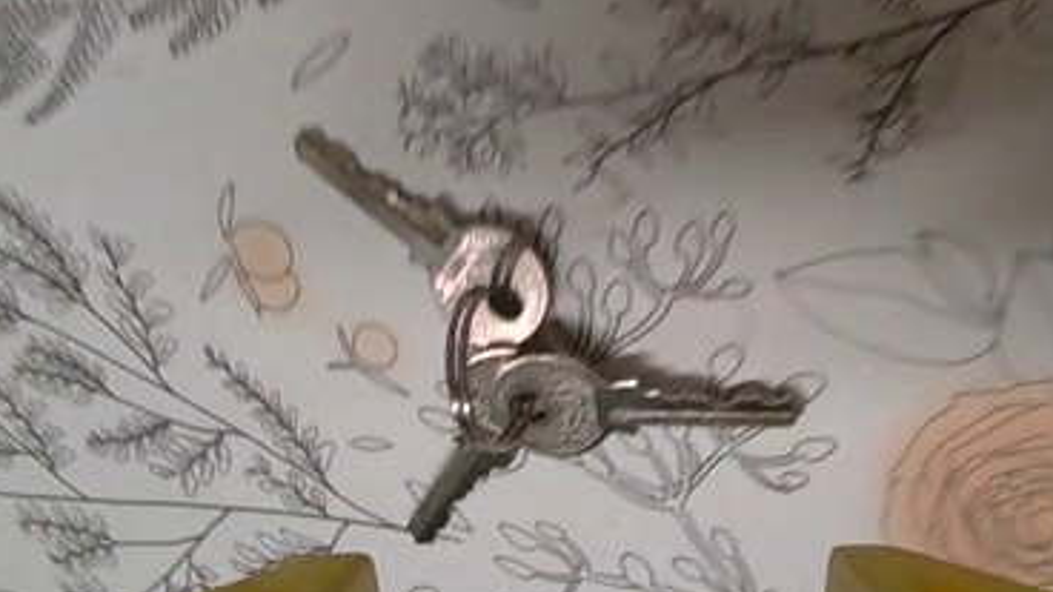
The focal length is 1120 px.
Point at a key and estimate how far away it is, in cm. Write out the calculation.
Position in the image: (559, 390)
Endpoints: (473, 404), (802, 404)
Span in the image = 802 - 473 = 329 px
Actual span ≈ 4.4 cm
Depth = focal length × actual span / span in the image = 1120 × 4.4 / 329 = 15.0 cm
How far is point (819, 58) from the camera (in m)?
0.12
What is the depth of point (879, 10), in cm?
12.1
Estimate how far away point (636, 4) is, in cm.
12.9
